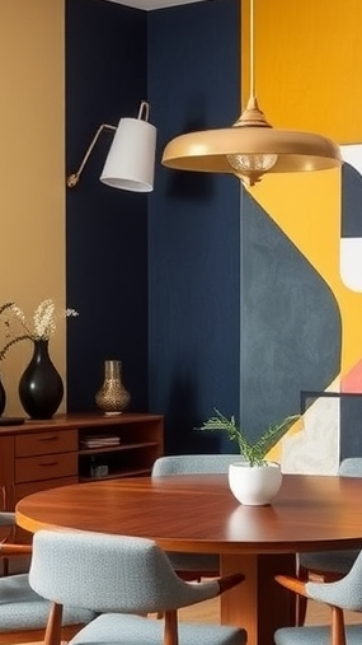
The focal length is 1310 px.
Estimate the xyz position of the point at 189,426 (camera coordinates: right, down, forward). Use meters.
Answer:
(0.05, 0.57, 7.11)

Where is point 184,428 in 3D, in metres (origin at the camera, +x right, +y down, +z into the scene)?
(0.02, 0.58, 7.14)

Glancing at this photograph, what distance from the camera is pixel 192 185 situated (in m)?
7.09

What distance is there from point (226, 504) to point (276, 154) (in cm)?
103

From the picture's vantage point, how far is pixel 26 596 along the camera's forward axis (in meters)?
3.80

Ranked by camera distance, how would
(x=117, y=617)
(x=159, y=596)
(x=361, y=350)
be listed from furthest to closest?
(x=361, y=350)
(x=117, y=617)
(x=159, y=596)

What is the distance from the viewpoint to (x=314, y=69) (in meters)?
6.54

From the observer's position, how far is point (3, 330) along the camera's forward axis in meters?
6.48

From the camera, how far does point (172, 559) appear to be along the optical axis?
4.17m

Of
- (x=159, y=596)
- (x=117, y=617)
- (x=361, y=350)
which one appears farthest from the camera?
(x=361, y=350)

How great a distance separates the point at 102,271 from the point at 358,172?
5.08ft

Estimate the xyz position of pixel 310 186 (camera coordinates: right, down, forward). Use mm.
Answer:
(634, -663, 6435)

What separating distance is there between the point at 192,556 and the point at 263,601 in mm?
474

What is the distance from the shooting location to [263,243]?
6599mm

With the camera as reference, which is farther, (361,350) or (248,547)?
(361,350)

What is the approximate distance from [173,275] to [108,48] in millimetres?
1236

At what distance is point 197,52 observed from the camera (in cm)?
705

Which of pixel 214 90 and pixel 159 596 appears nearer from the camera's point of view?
pixel 159 596

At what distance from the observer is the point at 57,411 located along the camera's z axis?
266 inches

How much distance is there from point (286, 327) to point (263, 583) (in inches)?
113

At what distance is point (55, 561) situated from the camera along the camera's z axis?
3128 millimetres

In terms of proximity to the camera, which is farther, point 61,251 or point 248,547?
point 61,251

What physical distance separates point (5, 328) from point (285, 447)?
4.91 feet
